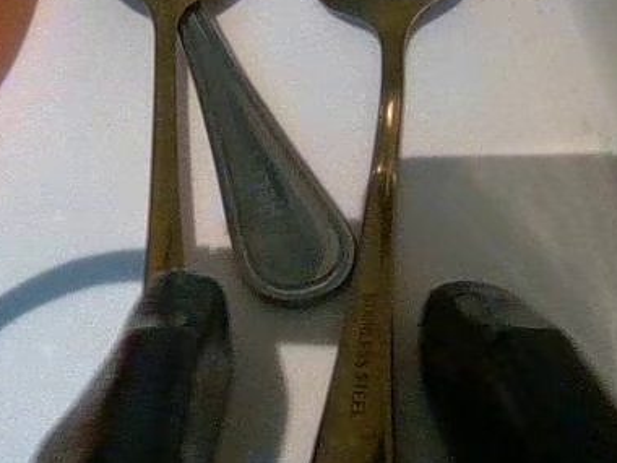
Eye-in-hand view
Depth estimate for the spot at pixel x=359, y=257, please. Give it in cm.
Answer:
Roughly 10.8 centimetres
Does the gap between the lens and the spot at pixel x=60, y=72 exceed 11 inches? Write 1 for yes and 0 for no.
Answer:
0
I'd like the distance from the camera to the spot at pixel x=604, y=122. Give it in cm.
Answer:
Roughly 11.9 centimetres
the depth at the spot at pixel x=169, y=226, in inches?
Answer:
Roughly 4.5 inches
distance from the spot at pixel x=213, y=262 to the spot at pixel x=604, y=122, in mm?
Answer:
Roughly 73 millimetres
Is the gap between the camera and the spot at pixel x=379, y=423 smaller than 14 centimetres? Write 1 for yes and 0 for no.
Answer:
1
